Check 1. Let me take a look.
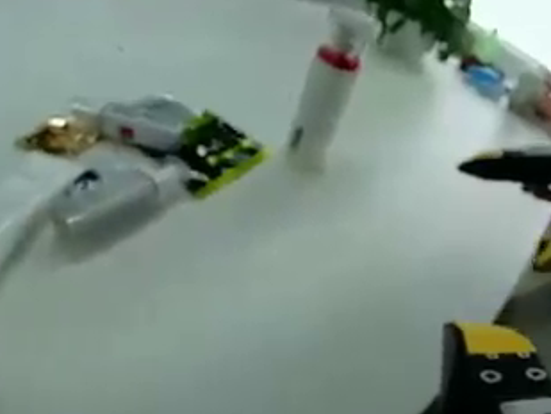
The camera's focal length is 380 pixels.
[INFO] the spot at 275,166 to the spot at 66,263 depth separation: 6.7 in.
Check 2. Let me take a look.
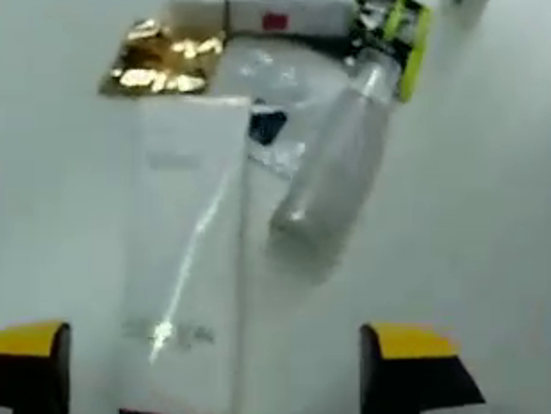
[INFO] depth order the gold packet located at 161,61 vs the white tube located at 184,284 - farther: The gold packet.
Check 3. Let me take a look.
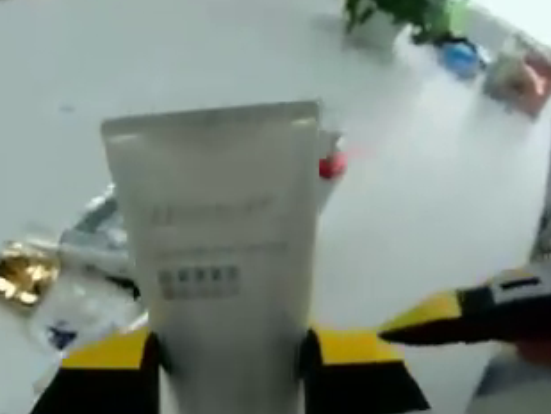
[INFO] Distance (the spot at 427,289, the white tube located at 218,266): 15.6 in.
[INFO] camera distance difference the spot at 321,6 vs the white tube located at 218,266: 42.1 in.
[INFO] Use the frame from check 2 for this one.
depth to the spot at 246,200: 7.3 in.
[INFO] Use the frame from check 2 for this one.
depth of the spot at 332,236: 7.3 in.
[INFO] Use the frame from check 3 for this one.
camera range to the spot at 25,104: 17.4 in.
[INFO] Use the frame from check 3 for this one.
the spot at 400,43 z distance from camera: 43.7 in.
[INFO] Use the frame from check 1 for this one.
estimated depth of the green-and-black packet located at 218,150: 15.4 in.
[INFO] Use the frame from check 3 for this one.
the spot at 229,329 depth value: 4.1 in.
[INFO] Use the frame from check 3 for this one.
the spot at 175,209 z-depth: 3.7 in.
